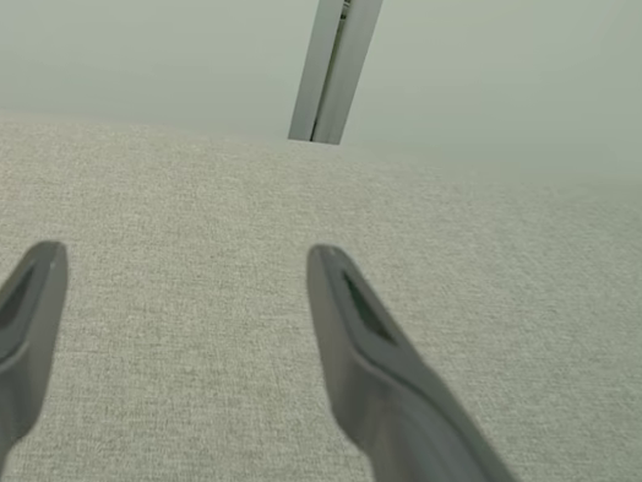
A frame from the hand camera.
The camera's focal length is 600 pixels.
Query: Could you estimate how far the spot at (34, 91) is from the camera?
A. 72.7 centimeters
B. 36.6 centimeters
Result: A.
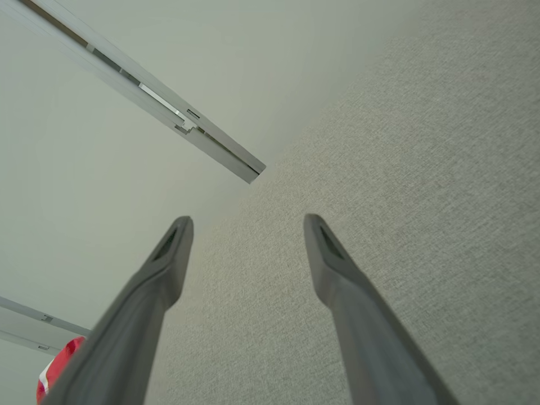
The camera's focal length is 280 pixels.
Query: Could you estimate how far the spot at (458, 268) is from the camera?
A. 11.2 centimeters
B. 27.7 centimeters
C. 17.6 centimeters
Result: C.
